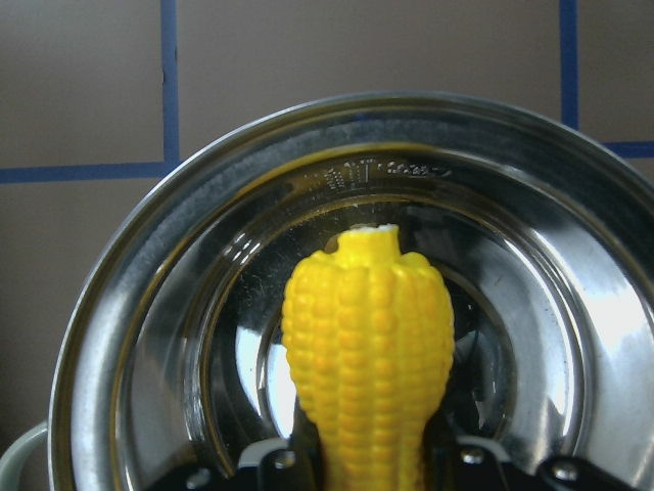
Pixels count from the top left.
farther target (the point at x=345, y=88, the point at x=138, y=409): the point at x=345, y=88
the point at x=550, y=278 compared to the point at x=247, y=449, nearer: the point at x=247, y=449
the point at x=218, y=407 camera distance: 22.8 cm
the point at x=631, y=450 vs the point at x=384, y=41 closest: the point at x=631, y=450
